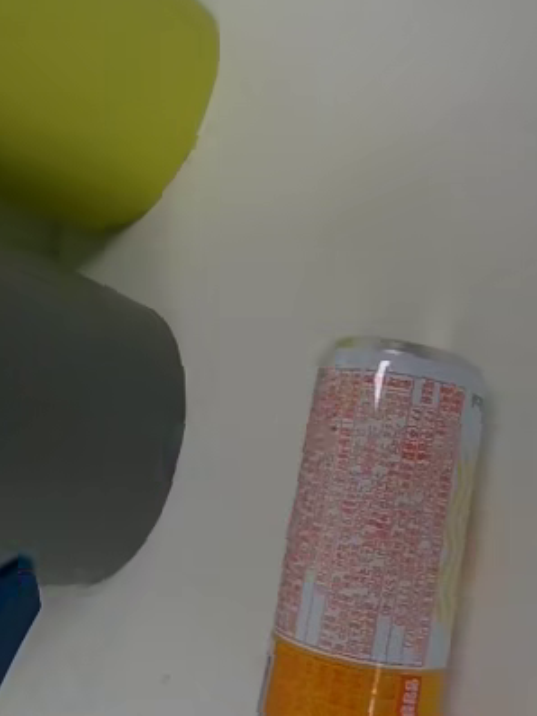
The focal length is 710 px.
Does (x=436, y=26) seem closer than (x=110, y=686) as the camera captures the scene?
Yes

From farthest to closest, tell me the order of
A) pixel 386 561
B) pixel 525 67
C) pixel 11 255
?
pixel 11 255 → pixel 525 67 → pixel 386 561

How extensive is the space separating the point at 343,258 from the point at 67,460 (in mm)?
144

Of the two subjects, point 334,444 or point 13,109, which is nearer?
point 334,444

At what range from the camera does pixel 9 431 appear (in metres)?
0.285

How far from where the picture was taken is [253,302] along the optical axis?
12.97 inches

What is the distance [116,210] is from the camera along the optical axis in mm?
421

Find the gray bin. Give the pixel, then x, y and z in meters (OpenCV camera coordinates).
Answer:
[0,412], at (-0.105, 0.021, 0.282)

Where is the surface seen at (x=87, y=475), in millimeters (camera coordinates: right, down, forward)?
(-79, 51, 312)

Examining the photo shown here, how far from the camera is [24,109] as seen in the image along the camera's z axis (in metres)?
0.350

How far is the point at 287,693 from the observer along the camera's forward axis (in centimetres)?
18.9

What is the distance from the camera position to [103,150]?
1.257 ft

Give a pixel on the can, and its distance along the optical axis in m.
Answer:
(366, 592), 0.186 m

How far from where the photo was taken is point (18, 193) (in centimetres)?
40.1

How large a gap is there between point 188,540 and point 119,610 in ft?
0.205

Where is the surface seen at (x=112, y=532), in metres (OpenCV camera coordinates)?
(-0.073, 0.082, 0.335)

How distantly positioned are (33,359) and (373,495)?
0.167 meters

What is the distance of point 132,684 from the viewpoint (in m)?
0.330

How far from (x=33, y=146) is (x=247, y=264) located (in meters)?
0.129
